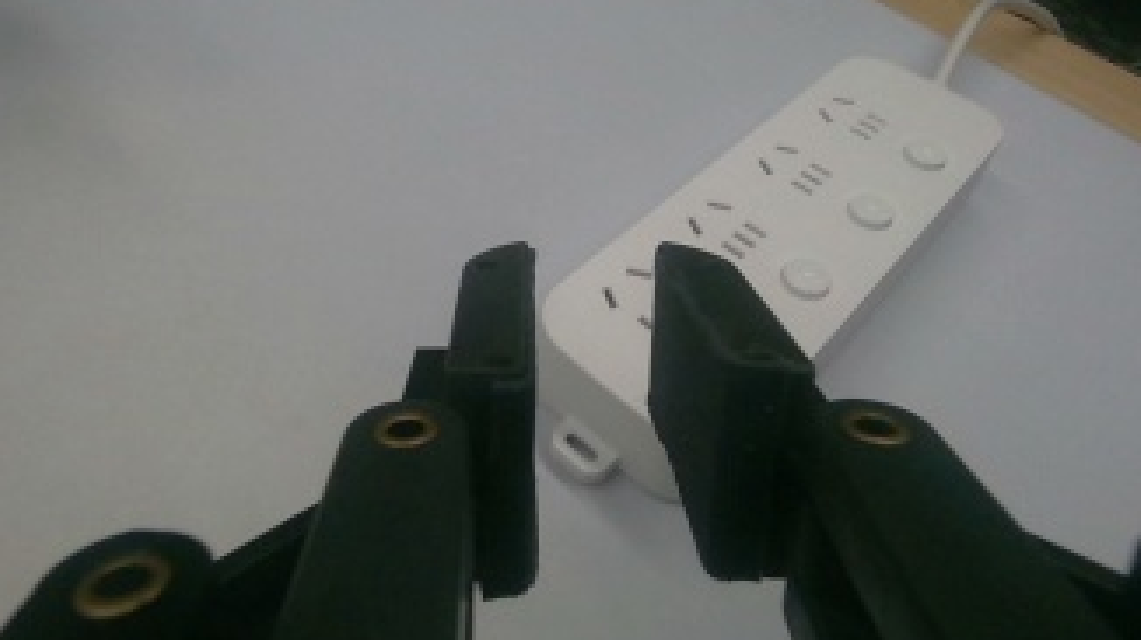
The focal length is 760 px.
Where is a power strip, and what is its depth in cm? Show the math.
Location: (827, 194)
Edge pixels: (682, 188), (830, 347)
Size in the image = sqrt((830 - 682)^2 + (347 - 188)^2) = 217 px
Actual size: about 6.7 cm
Distance from the camera = focal length * actual size / size in the image = 760 * 6.7 / 217 = 23.5 cm
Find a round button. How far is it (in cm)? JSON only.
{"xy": [806, 278], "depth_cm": 21.8}
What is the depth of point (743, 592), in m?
0.191
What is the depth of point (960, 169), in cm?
26.1
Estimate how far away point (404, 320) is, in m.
0.242
